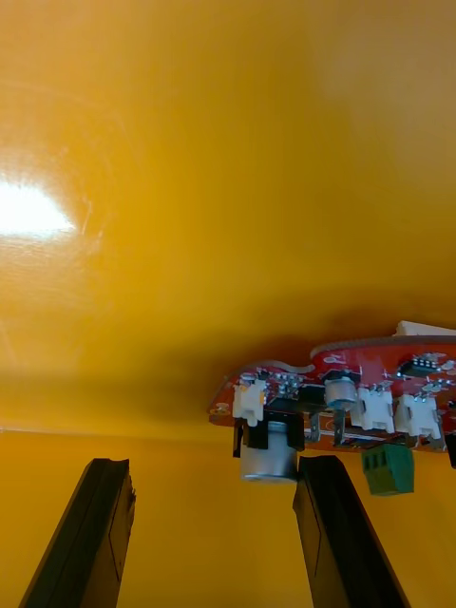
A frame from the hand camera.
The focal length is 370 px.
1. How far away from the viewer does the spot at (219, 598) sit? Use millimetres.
116 mm.
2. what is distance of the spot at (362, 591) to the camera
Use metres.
0.064 m.
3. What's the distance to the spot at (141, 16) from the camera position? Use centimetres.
4.3 cm.
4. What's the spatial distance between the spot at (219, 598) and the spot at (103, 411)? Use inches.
2.7 in.
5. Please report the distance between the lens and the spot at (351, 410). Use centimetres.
8.4 cm.
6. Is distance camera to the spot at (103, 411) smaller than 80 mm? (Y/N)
N.
